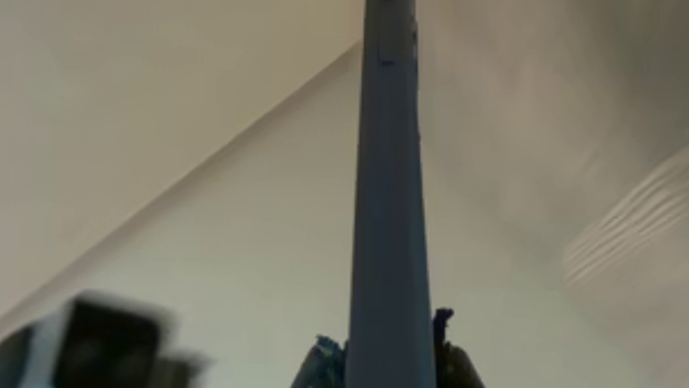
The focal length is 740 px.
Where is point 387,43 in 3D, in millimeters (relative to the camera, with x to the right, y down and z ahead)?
(7, -23, 110)

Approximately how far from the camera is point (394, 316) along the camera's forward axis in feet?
0.242

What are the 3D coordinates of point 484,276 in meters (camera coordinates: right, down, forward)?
(0.201, 0.116, 1.047)

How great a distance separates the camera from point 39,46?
0.581 metres

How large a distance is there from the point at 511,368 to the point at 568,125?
559mm

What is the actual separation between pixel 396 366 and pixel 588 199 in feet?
1.908

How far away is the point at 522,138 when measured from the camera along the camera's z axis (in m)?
0.645

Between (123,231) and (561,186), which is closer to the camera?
(561,186)

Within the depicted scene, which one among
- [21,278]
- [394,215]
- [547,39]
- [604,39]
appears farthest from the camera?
[21,278]

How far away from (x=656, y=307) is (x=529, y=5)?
0.366 meters

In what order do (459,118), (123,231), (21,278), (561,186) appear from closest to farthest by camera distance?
1. (561,186)
2. (459,118)
3. (21,278)
4. (123,231)

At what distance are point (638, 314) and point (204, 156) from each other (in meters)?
0.536

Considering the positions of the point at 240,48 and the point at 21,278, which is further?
the point at 21,278

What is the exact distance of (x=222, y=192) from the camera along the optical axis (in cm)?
96.0

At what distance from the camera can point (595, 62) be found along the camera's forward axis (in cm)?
43.4

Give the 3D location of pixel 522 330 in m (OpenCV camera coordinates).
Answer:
(0.250, 0.189, 1.024)

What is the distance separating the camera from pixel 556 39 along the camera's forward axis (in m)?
0.452

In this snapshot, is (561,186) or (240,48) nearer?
(561,186)

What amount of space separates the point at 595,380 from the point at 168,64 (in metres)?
0.692

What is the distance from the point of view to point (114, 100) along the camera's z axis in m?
0.705

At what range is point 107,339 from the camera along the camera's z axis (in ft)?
0.952

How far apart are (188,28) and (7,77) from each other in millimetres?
167

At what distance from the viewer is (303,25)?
2.708 ft
